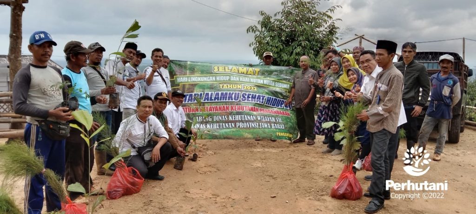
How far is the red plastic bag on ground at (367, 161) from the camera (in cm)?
466.4
